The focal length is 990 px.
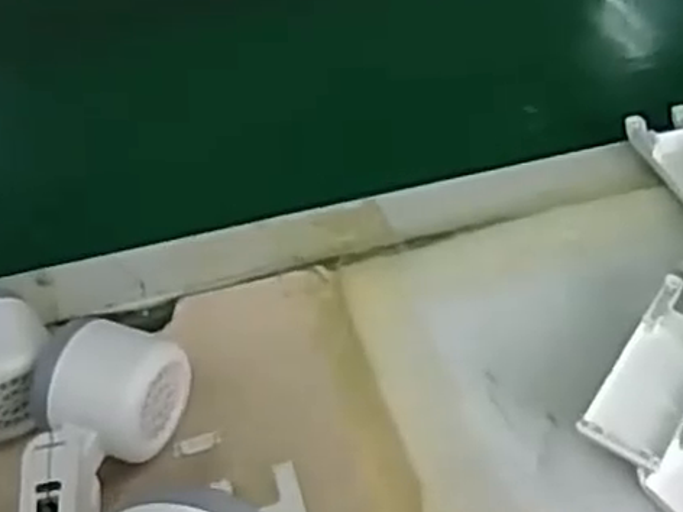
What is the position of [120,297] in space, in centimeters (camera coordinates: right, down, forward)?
(-11.7, 2.2, 52.4)

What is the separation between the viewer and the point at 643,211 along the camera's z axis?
526 mm

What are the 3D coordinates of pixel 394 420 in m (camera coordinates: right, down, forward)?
(0.025, 0.078, 0.467)

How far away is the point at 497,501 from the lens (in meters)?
0.441

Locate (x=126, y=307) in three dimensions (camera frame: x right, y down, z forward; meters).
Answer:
(-0.113, 0.027, 0.520)

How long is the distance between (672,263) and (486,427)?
0.133m

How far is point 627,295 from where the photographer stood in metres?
0.497

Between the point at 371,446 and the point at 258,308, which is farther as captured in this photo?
the point at 258,308

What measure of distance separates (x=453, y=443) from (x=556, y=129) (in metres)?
0.283

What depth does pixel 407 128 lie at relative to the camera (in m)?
0.707

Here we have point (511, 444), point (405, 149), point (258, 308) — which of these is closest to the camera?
point (511, 444)

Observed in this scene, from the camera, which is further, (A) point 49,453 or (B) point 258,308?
(B) point 258,308

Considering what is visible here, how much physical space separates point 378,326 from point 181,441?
0.366ft

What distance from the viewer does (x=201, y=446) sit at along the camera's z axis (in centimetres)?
46.9

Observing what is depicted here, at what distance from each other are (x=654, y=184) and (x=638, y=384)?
13.8cm

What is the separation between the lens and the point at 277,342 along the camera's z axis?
0.499 meters

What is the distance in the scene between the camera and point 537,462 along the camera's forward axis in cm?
45.3

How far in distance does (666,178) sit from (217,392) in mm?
268

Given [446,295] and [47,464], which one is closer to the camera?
[47,464]

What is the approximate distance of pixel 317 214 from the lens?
1.839 ft

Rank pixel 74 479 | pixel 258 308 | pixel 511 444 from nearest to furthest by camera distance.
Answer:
pixel 74 479 < pixel 511 444 < pixel 258 308

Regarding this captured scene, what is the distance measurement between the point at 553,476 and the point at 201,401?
17.2cm

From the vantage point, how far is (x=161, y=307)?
523 mm
